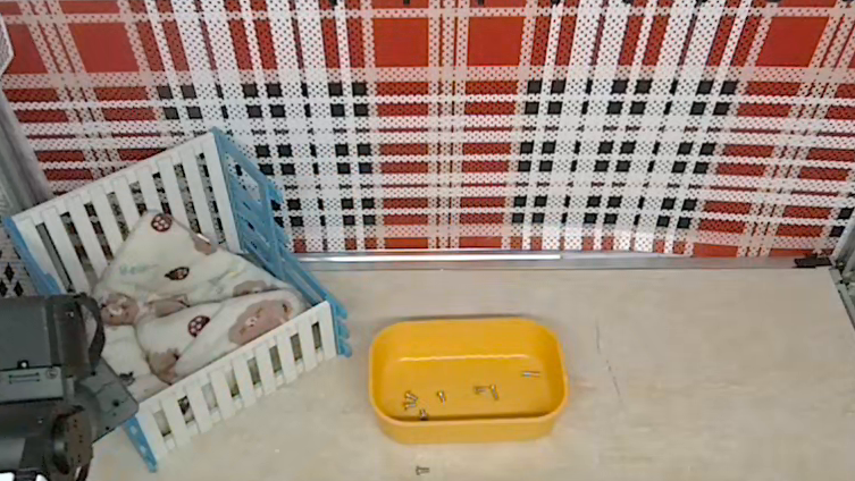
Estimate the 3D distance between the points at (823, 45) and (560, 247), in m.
0.445
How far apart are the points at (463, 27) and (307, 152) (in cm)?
28.6
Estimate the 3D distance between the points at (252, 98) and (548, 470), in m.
0.610
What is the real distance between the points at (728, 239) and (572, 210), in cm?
24.4
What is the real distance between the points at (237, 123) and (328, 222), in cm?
21.3
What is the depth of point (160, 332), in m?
1.102
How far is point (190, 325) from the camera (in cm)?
107.1
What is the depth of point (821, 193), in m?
1.197
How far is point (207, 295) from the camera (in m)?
1.159
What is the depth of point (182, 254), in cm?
114.4
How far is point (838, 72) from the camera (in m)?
1.045
